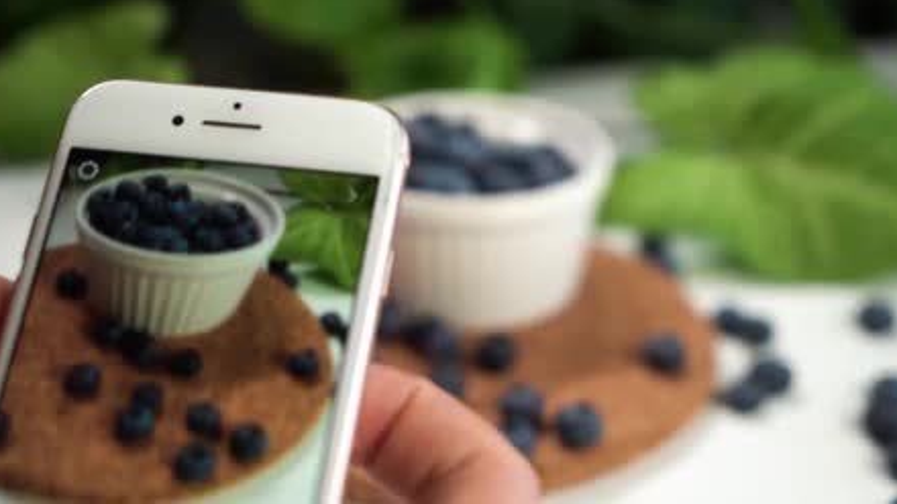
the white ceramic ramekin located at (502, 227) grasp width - 9 cm.
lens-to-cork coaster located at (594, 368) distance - 72 cm.
